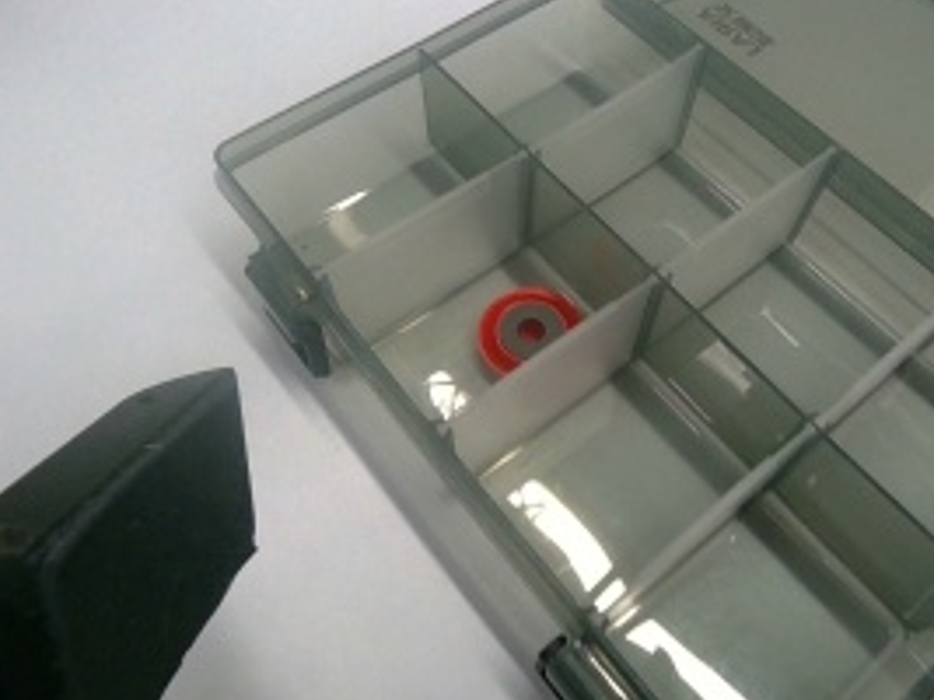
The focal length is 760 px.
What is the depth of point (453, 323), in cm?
21.5
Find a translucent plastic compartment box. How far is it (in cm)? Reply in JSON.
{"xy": [606, 131], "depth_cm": 20.8}
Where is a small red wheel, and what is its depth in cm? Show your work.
Position in the image: (529, 316)
Edges: (481, 350), (562, 294)
Apparent size = sqrt((562 - 481)^2 + (350 - 294)^2) = 98 px
Physical size ≈ 2.8 cm
Distance from the camera = focal length * physical size / apparent size = 760 * 2.8 / 98 = 21.7 cm
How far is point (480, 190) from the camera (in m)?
0.19
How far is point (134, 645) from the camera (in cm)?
6.9
